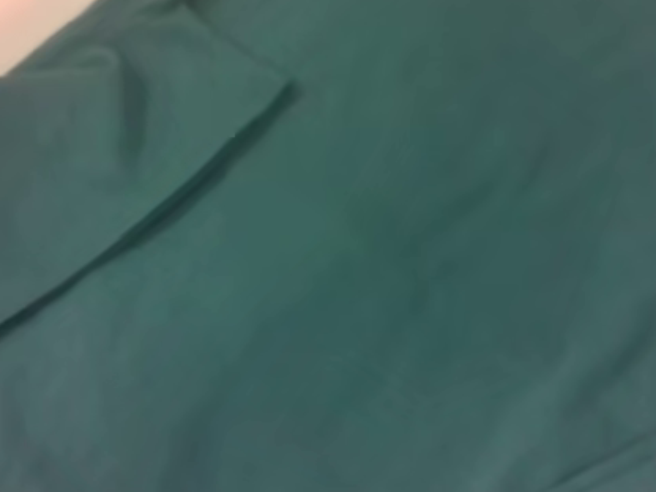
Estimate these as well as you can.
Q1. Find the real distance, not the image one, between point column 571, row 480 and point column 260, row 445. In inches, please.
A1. Roughly 4.2 inches

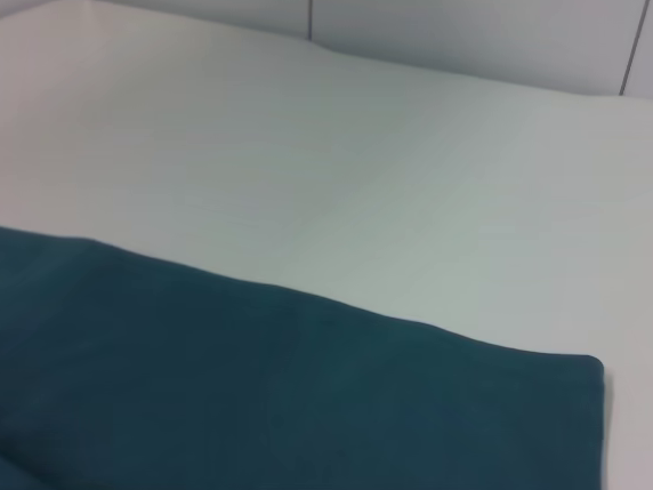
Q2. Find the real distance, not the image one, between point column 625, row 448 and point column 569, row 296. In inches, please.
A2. Roughly 5.1 inches

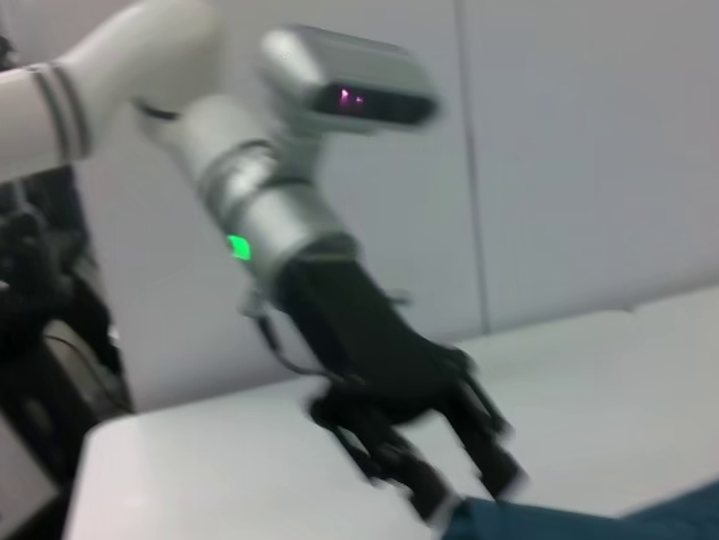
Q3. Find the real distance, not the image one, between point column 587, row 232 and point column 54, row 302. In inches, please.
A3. Roughly 43.9 inches

